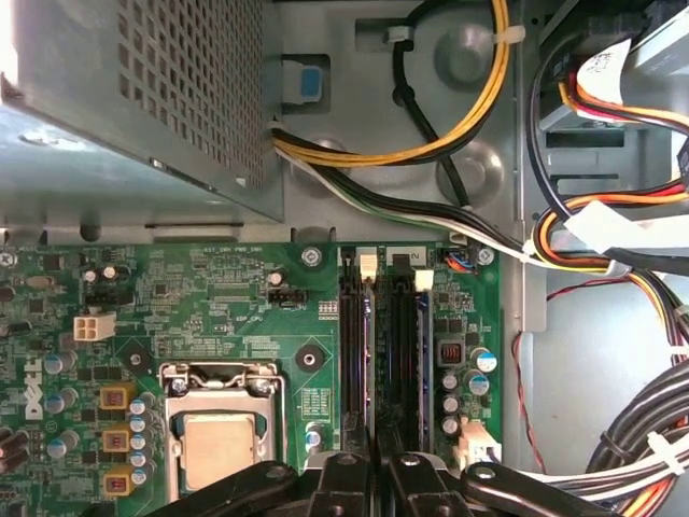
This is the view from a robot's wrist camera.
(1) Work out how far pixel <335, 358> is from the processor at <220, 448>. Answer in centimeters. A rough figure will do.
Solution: 6 cm
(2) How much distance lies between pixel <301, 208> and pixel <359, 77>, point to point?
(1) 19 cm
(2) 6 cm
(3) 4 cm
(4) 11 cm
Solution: 2
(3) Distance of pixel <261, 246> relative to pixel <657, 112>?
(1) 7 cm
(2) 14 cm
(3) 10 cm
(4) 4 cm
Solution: 2
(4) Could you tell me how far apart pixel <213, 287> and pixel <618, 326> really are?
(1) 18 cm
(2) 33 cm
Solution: 1
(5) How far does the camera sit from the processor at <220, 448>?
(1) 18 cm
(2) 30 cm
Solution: 1
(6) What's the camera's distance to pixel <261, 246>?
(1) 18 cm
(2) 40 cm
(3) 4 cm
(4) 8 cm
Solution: 1
